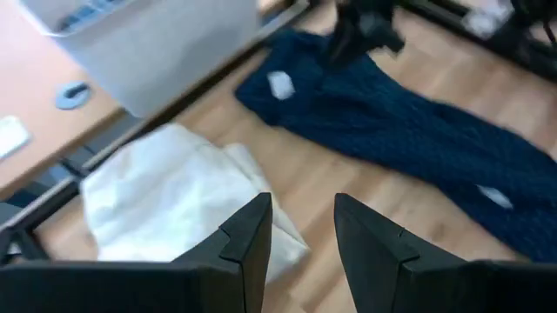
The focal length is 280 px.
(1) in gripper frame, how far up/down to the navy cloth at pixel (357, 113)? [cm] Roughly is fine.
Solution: 4 centimeters down.
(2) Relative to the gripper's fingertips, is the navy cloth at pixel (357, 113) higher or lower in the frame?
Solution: Higher.
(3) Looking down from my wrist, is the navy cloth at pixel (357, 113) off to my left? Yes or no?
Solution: No.
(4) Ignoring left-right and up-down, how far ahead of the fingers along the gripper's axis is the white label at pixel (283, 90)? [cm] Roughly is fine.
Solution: About 45 centimeters.
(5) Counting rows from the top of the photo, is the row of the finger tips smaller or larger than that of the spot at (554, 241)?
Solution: Smaller.
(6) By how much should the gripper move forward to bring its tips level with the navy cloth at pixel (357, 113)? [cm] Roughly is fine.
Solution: About 41 centimeters.
